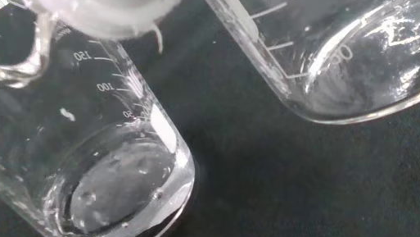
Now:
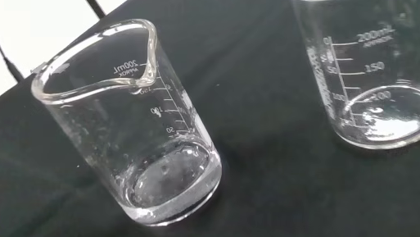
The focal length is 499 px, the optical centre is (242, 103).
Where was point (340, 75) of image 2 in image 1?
moved
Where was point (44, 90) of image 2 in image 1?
out of view
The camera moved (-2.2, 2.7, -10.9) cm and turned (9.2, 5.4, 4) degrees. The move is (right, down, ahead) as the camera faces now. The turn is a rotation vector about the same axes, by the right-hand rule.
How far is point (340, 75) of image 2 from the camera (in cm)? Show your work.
In image 1: it moved, so can't triangulate
Estimated depth ≈ 25.3 cm
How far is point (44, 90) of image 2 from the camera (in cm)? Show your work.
In image 1: out of view, so can't triangulate
Estimated depth ≈ 25.5 cm
